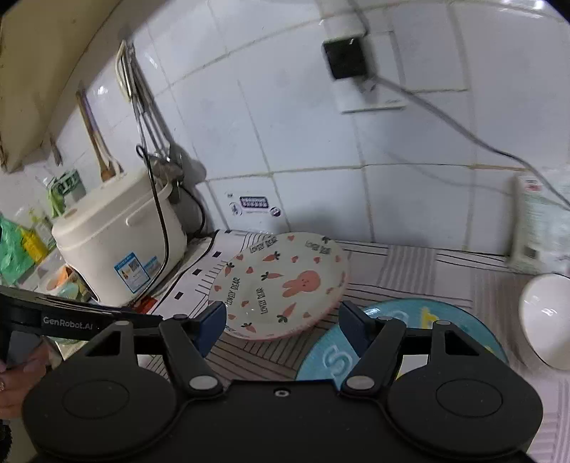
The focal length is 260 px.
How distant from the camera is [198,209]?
566 mm

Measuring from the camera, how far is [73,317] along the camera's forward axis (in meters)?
0.129

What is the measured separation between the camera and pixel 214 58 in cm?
32.0

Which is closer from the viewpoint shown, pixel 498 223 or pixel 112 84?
pixel 498 223

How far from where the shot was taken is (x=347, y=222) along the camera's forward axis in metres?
0.410

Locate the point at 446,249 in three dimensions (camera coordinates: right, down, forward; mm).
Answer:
(247, 5, 341)

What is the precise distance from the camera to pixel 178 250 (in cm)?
51.3

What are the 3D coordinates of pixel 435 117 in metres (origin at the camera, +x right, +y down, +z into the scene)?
(0.181, -0.150, 0.245)

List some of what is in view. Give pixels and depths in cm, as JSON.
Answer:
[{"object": "socket", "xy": [344, 59], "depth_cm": 19.1}]

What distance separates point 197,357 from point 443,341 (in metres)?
0.077

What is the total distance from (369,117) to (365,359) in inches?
11.99

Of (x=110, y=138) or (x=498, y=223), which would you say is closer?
(x=498, y=223)

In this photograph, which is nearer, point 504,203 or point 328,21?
point 328,21

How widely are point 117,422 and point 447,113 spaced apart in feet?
1.160

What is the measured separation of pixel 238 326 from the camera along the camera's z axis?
0.332 meters

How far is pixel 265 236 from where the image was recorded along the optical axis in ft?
1.611

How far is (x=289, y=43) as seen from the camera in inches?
10.41

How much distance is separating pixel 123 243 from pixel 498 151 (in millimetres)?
571
